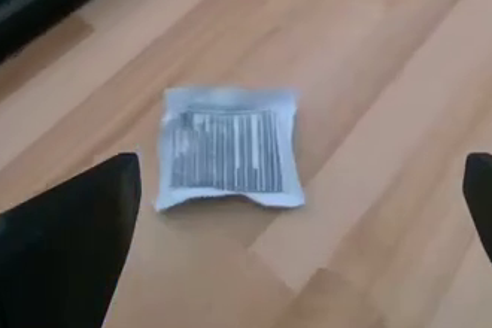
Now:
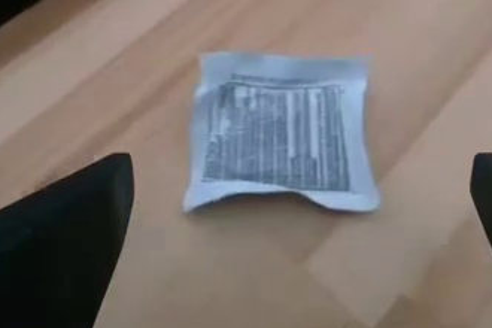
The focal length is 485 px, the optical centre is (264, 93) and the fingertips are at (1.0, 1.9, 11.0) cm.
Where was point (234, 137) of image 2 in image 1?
[193, 154]
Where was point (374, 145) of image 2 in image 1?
[302, 155]
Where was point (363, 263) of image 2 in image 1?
[292, 245]
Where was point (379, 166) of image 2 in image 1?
[305, 171]
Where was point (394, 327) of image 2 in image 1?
[314, 290]
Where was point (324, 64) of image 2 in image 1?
[261, 95]
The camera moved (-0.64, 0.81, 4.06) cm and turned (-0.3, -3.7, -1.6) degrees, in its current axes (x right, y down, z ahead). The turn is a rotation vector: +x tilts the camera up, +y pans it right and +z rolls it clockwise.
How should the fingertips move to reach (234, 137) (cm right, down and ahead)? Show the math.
Match in image 1: (193, 154)
Lens distortion: small
With the camera's turn undone = (193, 154) rotated by (0.3, 3.7, 1.6) degrees = (223, 149)
Disparity in y = 149 − 137 = 12 px
Pixels from centre = 149 − 93 = 56 px
Depth = (focal length × move down − pixels from centre × move ahead) ÷ disparity = (485 × 0.81 − 56 × 4.06) ÷ 12 = (392.85 − 227.36) ÷ 12 = 165.49 ÷ 12 = 13.8 cm
Right of the camera = (x − centre x) × depth ÷ focal length = (234 − 264) × 13.8 ÷ 485 = -0.9 cm
Down from the camera = (y − centre y) × depth ÷ focal length = (137 − 93) × 13.8 ÷ 485 = 1.3 cm
Offset = (right, down, depth) − fingertips = (-0.9, 1.3, 13.8) − (1.0, 1.9, 11.0) = (-1.9, -0.6, 2.8) cm
If I closed now, would that point be between the fingertips? no
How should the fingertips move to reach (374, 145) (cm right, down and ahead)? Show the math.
Match in image 1: (302, 155)
Lens distortion: small
With the camera's turn undone = (302, 155) rotated by (0.3, 3.7, 1.6) degrees = (332, 154)
Disparity in x = 332 − 374 = -42 px
Pixels from centre = 332 − 264 = 68 px
Depth = (focal length × move right − pixels from centre × move ahead) ÷ disparity = (485 × (-0.64) − 68 × 4.06) ÷ (-42) = (-310.4 − 276.08) ÷ (-42) = -586.48 ÷ (-42) = 14.0 cm
Right of the camera = (x − centre x) × depth ÷ focal length = (374 − 264) × 14.0 ÷ 485 = 3.2 cm
Down from the camera = (y − centre y) × depth ÷ focal length = (145 − 93) × 14.0 ÷ 485 = 1.5 cm
Offset = (right, down, depth) − fingertips = (3.2, 1.5, 14.0) − (1.0, 1.9, 11.0) = (2.2, -0.4, 3.0) cm
If I closed now, would that point be between the fingertips? no
